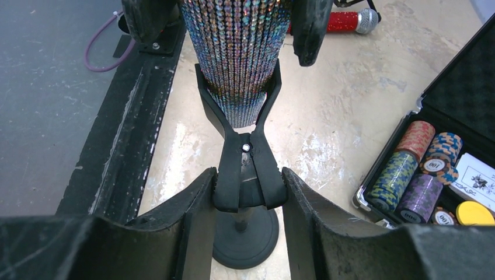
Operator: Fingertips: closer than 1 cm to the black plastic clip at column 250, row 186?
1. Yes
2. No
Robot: 2
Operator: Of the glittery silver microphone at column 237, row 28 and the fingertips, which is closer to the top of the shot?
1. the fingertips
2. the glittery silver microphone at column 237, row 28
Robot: 2
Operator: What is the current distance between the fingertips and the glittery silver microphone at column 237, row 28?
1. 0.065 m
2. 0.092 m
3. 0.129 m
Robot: 2
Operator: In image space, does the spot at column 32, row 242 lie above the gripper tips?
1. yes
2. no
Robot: 2
